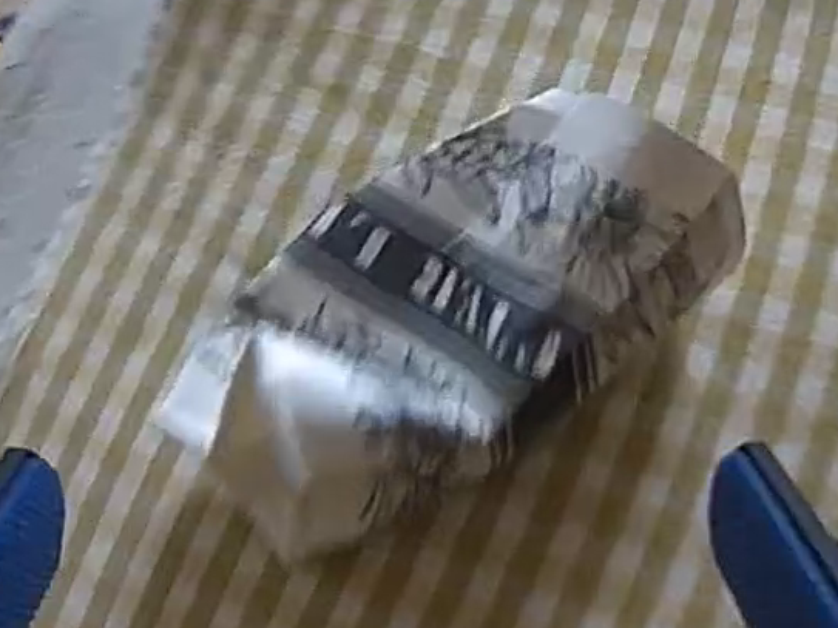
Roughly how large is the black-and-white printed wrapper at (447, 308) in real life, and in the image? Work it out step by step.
Actual span ≈ 7.8 cm
Edges: (221, 488), (672, 131)
Span in pixels = √((672 - 221)² + (488 - 131)²) = 575 px
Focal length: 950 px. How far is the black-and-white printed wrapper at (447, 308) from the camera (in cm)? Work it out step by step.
Depth = focal length × actual span / span in pixels = 950 × 7.8 / 575 = 12.9 cm
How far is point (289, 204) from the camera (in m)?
0.181
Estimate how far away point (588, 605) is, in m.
0.137
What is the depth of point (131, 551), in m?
0.162
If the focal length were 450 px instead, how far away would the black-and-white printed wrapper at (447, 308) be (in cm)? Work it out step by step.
Depth = focal length × actual span / span in pixels = 450 × 7.8 / 575 = 6.1 cm
